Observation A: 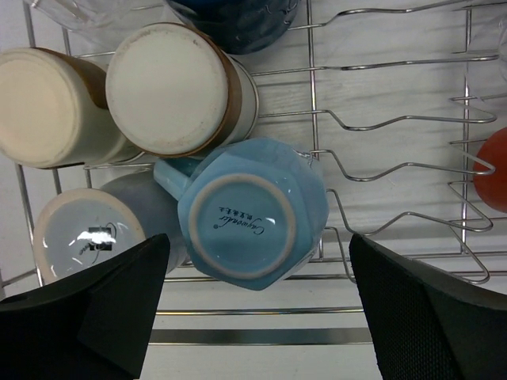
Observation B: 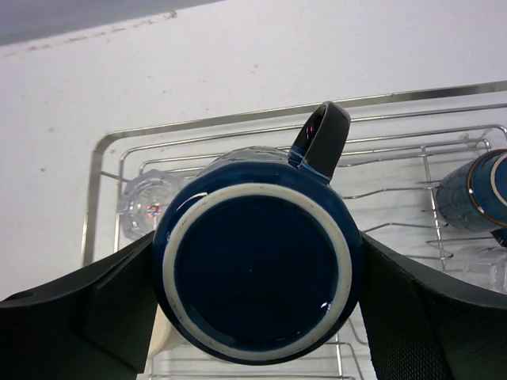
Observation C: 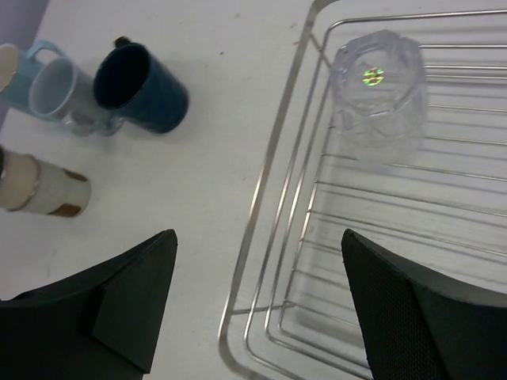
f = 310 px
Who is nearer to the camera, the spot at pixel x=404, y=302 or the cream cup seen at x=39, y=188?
spot at pixel x=404, y=302
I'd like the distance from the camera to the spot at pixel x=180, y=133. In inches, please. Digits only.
16.6
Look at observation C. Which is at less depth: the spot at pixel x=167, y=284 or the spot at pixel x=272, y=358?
spot at pixel x=167, y=284
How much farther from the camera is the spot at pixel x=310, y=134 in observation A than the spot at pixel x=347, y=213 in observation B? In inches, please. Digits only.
5.8
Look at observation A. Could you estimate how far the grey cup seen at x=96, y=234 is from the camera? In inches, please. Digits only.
6.5
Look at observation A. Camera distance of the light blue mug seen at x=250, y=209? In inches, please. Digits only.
5.1
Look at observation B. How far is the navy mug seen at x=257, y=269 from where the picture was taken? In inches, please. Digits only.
4.2
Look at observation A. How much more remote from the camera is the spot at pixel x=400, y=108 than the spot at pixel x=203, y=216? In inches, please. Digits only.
4.4
